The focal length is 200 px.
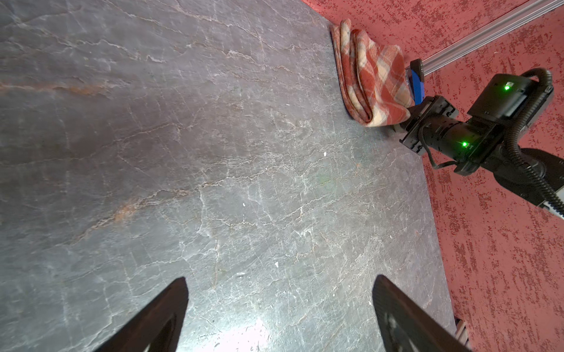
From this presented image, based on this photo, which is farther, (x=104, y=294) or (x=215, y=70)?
(x=215, y=70)

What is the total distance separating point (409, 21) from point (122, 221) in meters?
0.667

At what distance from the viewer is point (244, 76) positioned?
10.37 inches

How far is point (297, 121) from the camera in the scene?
1.015 ft

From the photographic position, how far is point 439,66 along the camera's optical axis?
0.621m

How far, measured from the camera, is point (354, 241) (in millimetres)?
341

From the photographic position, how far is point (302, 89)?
33.0cm

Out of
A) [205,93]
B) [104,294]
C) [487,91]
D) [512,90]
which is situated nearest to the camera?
[104,294]

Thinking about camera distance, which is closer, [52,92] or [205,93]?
[52,92]

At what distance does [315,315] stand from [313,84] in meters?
0.336

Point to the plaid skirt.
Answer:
(378,88)

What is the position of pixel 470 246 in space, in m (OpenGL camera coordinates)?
(0.543, -0.192, -0.565)

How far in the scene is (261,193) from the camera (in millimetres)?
247

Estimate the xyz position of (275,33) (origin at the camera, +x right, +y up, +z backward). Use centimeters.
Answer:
(-0.7, 21.1, -31.6)

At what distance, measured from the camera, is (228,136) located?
0.768 ft

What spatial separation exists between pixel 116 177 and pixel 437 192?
0.786m

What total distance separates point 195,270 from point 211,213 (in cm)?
5.1

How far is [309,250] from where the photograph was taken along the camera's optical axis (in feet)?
0.908
